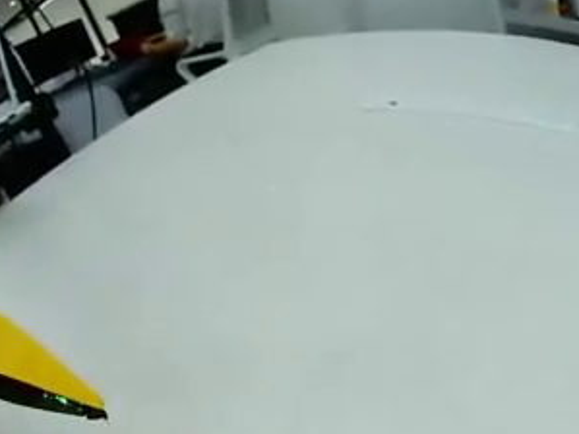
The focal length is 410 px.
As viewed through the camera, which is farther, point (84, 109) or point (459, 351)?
point (84, 109)

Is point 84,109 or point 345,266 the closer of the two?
point 345,266

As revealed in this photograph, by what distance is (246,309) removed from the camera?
0.220 meters

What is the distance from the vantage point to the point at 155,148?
0.508m

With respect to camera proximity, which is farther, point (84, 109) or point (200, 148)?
point (84, 109)

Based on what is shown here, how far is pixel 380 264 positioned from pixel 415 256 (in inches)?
0.87

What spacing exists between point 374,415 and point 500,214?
0.169 m

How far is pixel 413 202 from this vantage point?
0.923ft

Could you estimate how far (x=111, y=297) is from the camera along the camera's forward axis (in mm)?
254

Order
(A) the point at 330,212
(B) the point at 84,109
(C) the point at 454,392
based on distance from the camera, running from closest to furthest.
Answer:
(C) the point at 454,392
(A) the point at 330,212
(B) the point at 84,109

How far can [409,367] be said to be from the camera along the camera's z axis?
17.0cm

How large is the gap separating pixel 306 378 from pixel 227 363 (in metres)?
0.042

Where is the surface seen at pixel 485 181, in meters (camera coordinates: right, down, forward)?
(0.152, -0.033, 0.291)

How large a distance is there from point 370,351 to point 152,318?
129 mm

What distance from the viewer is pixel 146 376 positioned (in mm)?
189

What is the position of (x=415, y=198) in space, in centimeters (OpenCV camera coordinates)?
(9.1, -1.6, 28.5)

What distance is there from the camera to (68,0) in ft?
11.505

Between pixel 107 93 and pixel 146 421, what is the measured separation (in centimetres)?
205.3

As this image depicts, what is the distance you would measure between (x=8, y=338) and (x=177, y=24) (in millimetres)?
2078

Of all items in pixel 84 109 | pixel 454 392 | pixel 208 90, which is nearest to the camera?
pixel 454 392

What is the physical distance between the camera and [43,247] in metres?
0.347

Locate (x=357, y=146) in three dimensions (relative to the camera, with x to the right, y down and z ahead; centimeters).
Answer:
(6.5, -6.6, 37.7)

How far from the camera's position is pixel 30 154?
222.7cm
